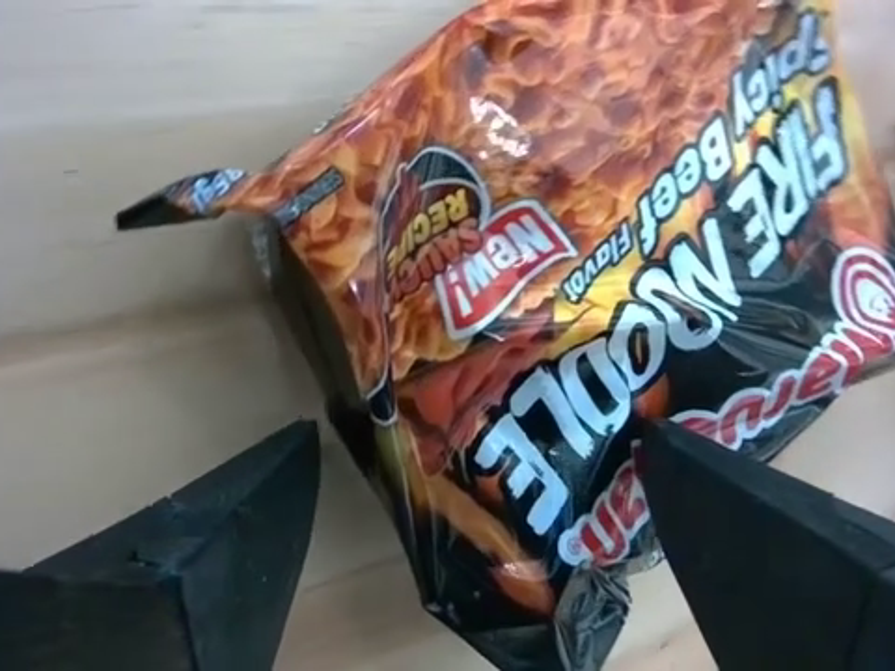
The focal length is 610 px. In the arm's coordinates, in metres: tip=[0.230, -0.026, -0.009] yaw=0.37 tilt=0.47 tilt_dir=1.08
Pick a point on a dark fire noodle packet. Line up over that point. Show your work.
Dark fire noodle packet: pixel (608, 355)
Spot straight below the gripper: (482, 446)
Error right in the image ≈ 0.011 m
Error up in the image ≈ 0.018 m
Image right, in the arm's axes = (cos(yaw), sin(yaw)) = (cos(0.37), sin(0.37)) = (0.932, 0.362)
Image up, in the arm's axes = (-sin(yaw), cos(yaw)) = (-0.362, 0.932)
Move = error right × image right + error up × image up = 0.011 × (0.932, 0.362) + 0.018 × (-0.362, 0.932) = (0.004, 0.021) m
Target = tip + move = (0.230, -0.026) + (0.004, 0.021) = (0.234, -0.005) m
Distance to move = √(0.004² + 0.021²) = 0.021 m
Lined up before moving (within 0.02 m)? 0.021 ≥ 0.02, so no
